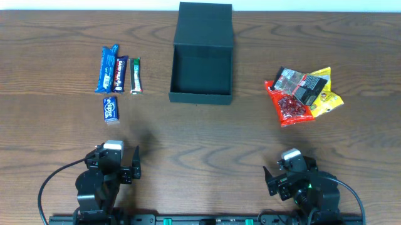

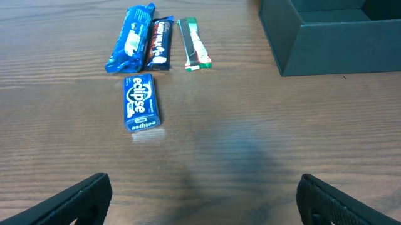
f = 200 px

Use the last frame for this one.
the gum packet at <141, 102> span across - 38 mm
